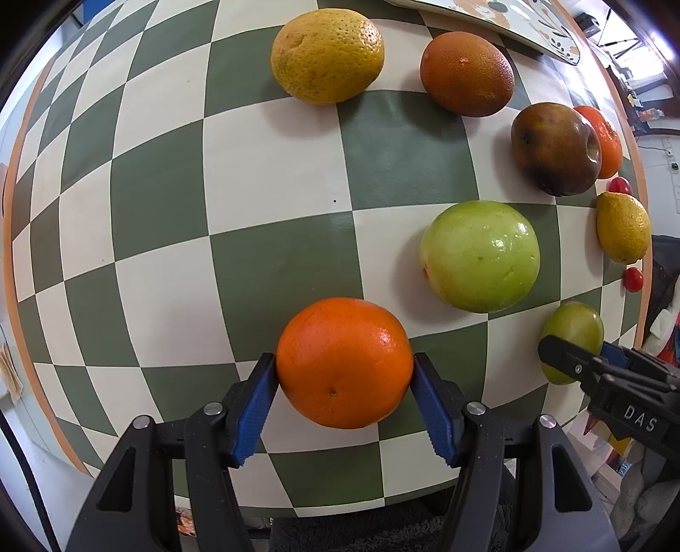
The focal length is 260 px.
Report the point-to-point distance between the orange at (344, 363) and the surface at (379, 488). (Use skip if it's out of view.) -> 5.2 inches
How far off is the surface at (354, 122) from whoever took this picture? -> 4.3 inches
